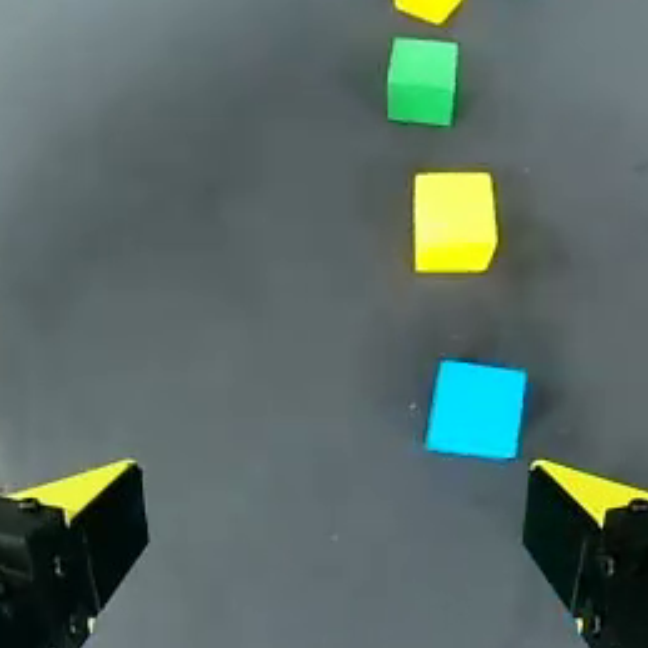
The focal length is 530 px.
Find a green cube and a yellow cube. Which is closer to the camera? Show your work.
Green cube: pixel (424, 63), depth ~ 22.4 cm
Yellow cube: pixel (456, 221), depth ~ 19.6 cm
Comparison: 19.6 < 22.4
Closer to the camera: yellow cube
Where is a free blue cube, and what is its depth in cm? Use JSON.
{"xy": [474, 421], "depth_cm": 17.1}
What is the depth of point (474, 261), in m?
0.211
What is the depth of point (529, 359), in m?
0.206
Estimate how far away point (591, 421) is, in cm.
19.4
